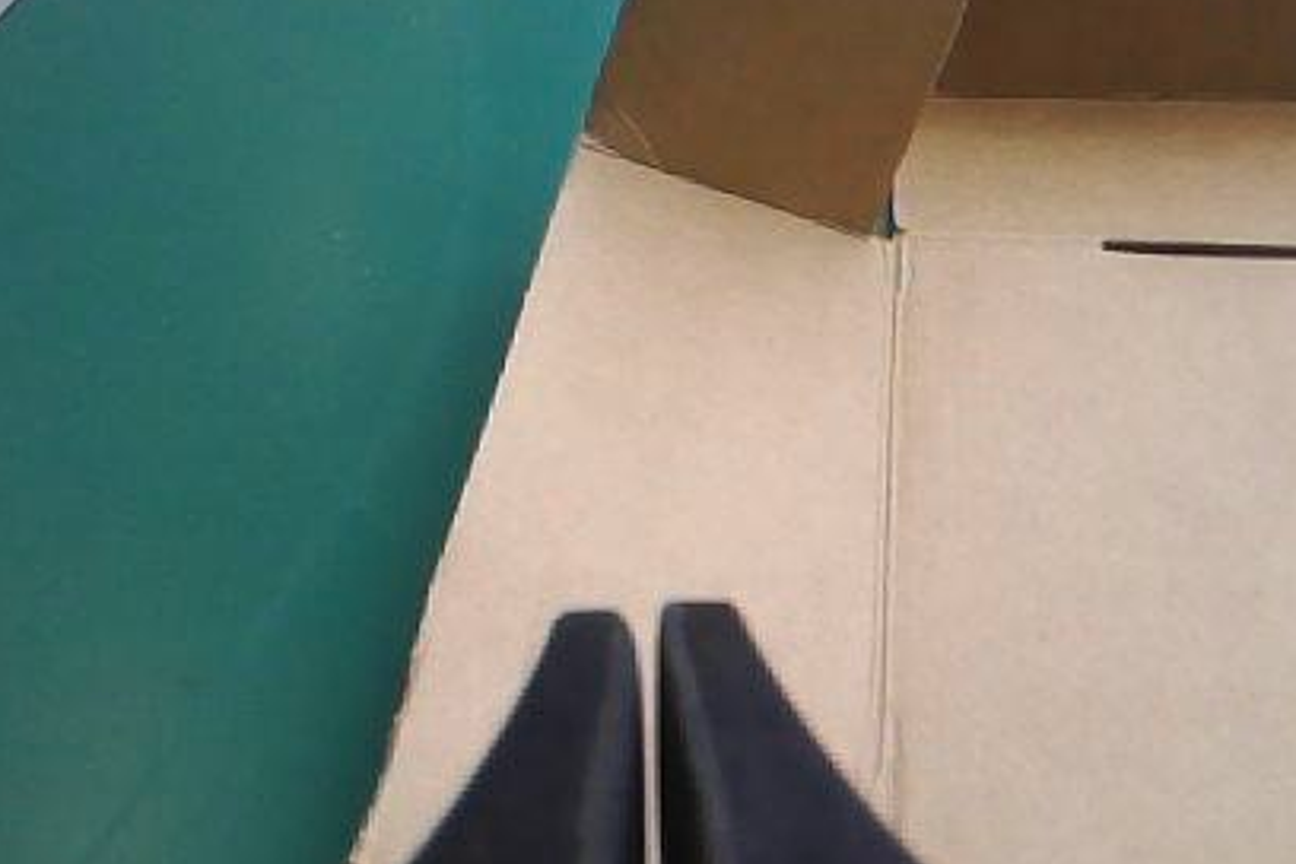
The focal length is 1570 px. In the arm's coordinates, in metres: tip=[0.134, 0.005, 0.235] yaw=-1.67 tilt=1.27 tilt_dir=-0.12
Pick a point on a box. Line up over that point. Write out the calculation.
Box: pixel (1170, 490)
Going straight down, the gripper lands: below the image
Offset right in the image ~ 0.141 m
Offset up in the image ~ 0.202 m
Image right, in the arm's axes = (cos(yaw), sin(yaw)) = (cos(-1.67), sin(-1.67)) = (-0.099, -0.995)
Image up, in the arm's axes = (-sin(yaw), cos(yaw)) = (0.995, -0.099)
Move = offset right * image right + offset up * image up = 0.141 * (-0.099, -0.995) + 0.202 * (0.995, -0.099) = (0.187, -0.160) m
Target = tip + move = (0.134, 0.005) + (0.187, -0.160) = (0.321, -0.155) m
Distance to move = sqrt(0.187**2 + (-0.160)**2) = 0.246 m
Lined up before moving (within 0.02 m)? 0.246 >= 0.02, so no
